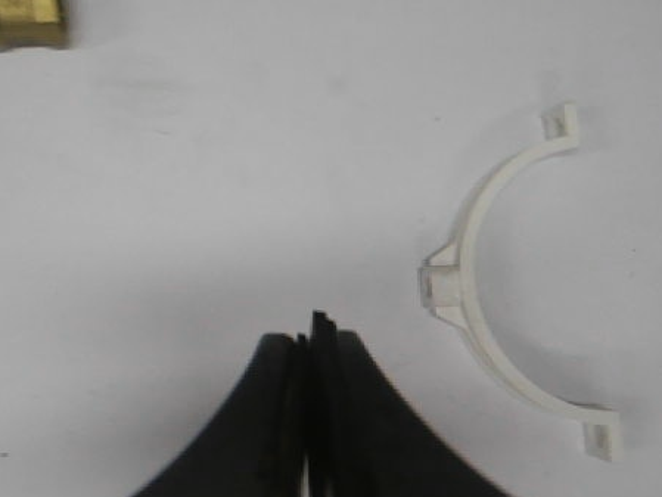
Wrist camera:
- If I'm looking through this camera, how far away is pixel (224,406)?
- 0.097 m
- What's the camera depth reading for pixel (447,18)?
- 0.331 m
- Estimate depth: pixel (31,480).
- 0.285 m
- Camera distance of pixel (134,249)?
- 0.299 m
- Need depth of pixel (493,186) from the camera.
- 0.305 m
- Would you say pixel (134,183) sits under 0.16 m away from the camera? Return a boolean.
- False
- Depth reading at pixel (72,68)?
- 0.301 m
